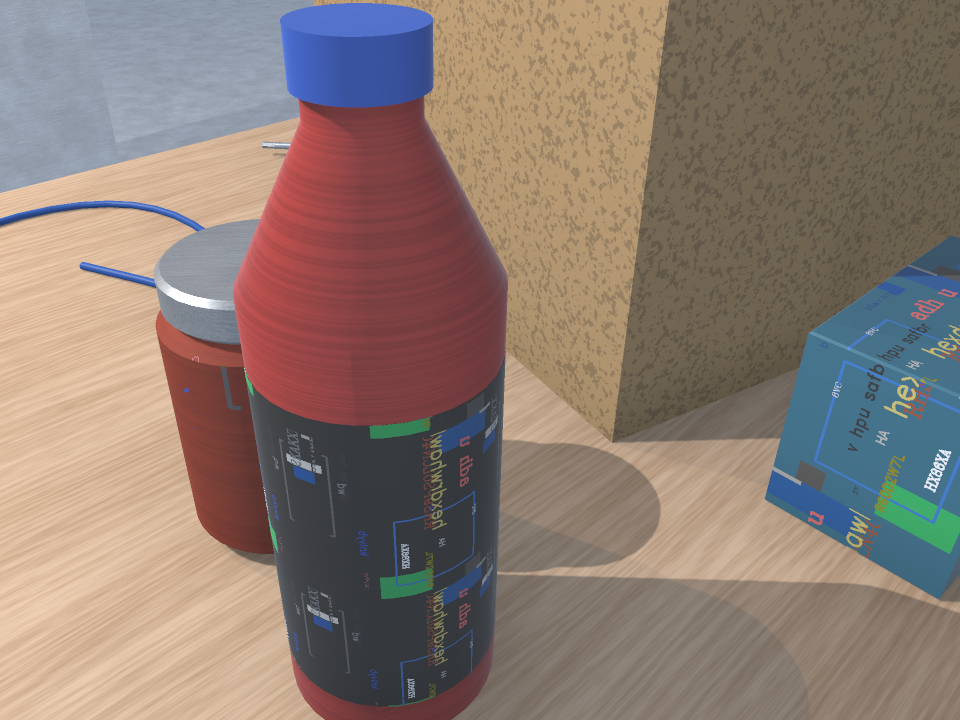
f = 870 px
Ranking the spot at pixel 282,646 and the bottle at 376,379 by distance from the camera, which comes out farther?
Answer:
The spot at pixel 282,646 is deeper.
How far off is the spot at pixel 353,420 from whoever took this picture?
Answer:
Roughly 18.6cm.
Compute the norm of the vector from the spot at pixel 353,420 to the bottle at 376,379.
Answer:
Estimated: 1.2cm.
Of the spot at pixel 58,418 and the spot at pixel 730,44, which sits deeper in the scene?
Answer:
The spot at pixel 58,418 is more distant.
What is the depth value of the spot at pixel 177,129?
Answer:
I'd say 259.1cm.
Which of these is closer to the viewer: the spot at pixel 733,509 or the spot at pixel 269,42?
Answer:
It's the spot at pixel 733,509.
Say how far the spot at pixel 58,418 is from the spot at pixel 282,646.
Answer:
I'd say 16.7cm.
